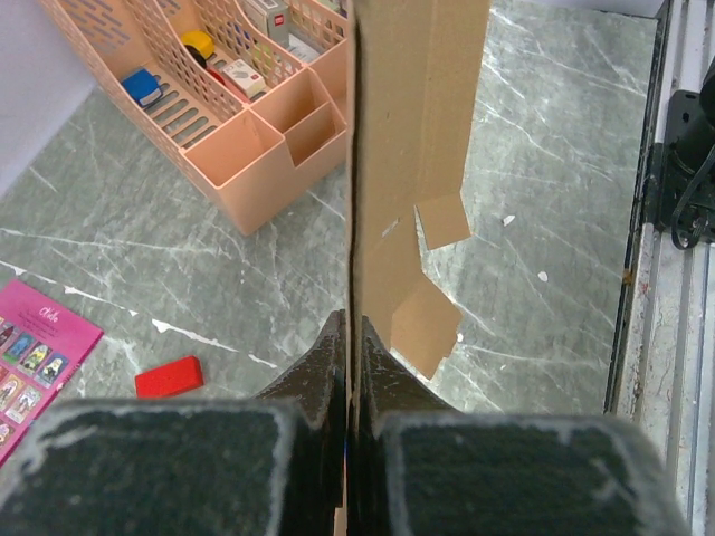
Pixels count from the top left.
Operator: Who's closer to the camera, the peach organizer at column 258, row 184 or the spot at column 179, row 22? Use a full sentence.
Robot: Between the peach organizer at column 258, row 184 and the spot at column 179, row 22, the one closer to the camera is the peach organizer at column 258, row 184.
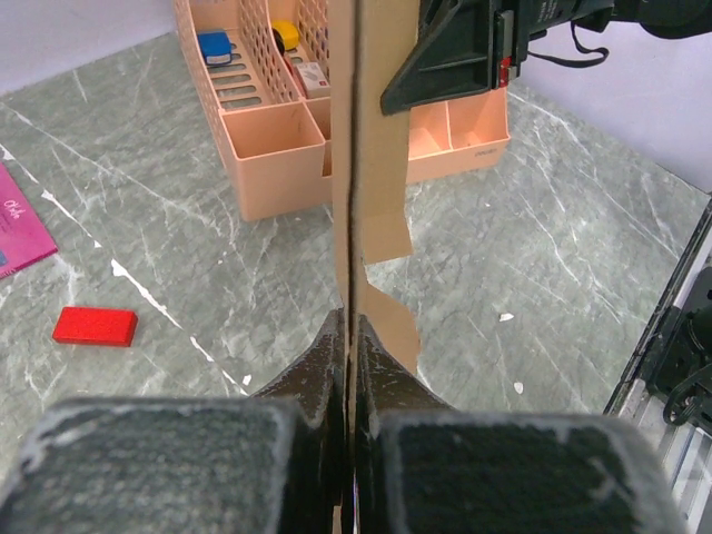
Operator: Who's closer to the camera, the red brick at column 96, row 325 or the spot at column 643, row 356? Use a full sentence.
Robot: Between the red brick at column 96, row 325 and the spot at column 643, row 356, the one closer to the camera is the red brick at column 96, row 325.
